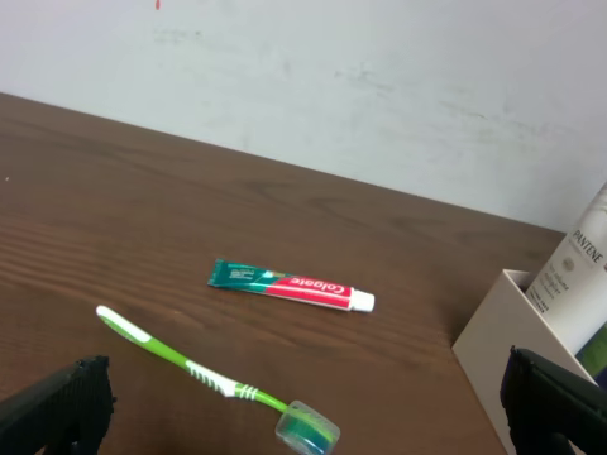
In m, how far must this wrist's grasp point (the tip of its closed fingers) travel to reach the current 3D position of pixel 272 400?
0.194

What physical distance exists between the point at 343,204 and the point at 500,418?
321 mm

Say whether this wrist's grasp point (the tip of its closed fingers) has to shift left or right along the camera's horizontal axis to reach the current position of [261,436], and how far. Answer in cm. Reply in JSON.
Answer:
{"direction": "left", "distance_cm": 2.5}

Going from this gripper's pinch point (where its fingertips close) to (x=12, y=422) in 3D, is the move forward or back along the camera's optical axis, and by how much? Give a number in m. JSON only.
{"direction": "back", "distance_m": 0.031}

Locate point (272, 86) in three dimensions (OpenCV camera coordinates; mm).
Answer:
(-43, -194, 564)

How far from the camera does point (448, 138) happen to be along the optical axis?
58.9 centimetres

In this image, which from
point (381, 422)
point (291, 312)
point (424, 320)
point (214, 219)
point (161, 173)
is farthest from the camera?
point (161, 173)

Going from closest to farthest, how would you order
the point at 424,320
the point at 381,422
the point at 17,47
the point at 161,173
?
the point at 381,422 < the point at 424,320 < the point at 161,173 < the point at 17,47

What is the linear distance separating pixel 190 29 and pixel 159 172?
7.62 inches

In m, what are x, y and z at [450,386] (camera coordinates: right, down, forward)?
(0.118, 0.128, 0.330)

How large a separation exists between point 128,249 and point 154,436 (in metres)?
0.183

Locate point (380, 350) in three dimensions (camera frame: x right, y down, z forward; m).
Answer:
(0.064, 0.103, 0.345)

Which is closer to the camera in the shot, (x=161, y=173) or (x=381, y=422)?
(x=381, y=422)

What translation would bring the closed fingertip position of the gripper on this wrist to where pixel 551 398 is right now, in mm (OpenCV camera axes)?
(49, -2, -18)

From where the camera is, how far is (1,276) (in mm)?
311

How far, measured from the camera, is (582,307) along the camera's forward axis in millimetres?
261

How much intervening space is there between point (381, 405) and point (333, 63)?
1.394ft

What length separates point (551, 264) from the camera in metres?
0.287

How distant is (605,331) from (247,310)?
0.259m

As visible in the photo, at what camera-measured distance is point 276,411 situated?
272 millimetres

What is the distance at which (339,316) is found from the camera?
367 mm

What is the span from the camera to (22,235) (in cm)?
35.2

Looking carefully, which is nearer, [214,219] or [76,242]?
[76,242]

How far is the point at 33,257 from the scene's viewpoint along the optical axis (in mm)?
335

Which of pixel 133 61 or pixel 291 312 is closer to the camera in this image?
pixel 291 312

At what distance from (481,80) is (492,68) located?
0.061ft

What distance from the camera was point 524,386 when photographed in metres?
0.087
